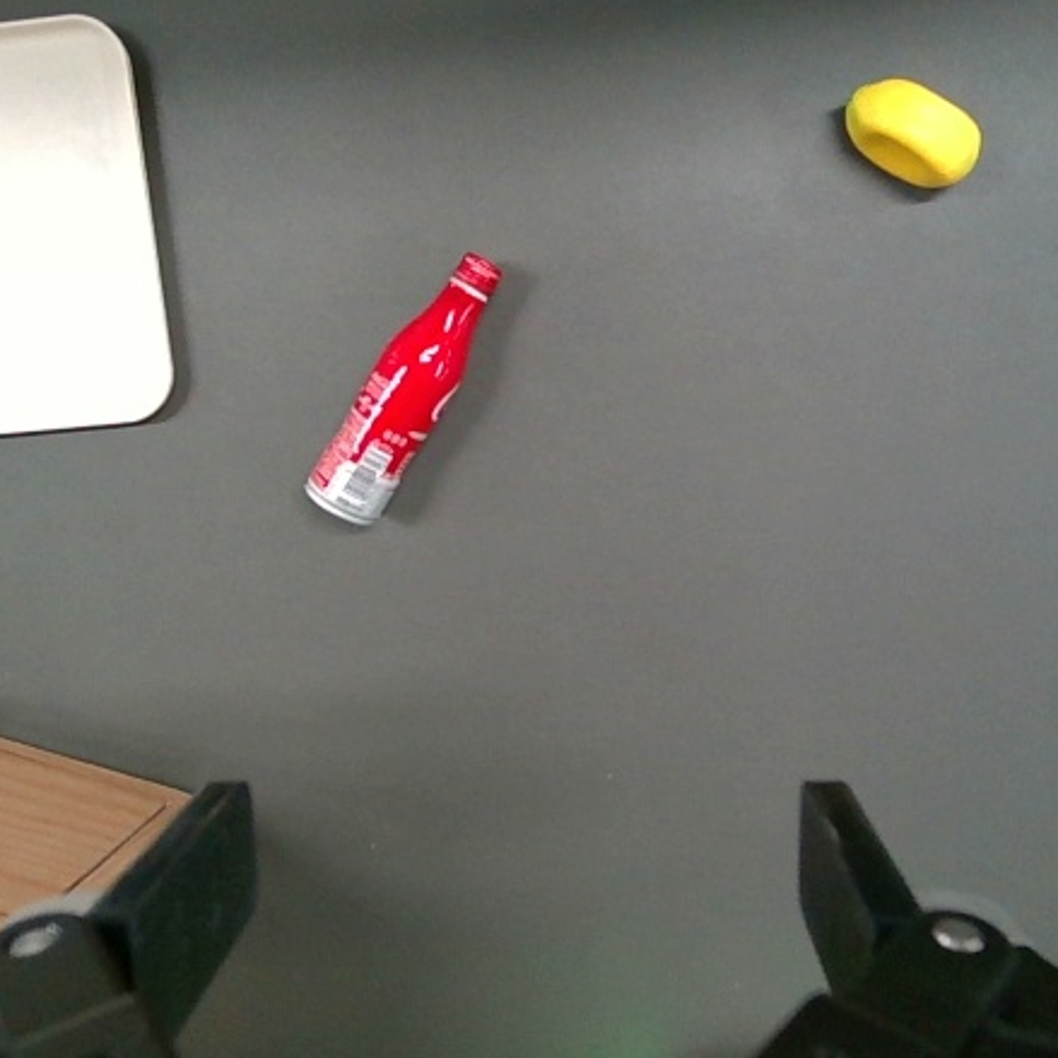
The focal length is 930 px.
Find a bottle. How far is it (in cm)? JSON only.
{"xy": [415, 377], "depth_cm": 58.0}
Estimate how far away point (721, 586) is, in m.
0.632
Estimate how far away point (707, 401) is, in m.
0.620
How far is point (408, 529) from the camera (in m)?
0.638
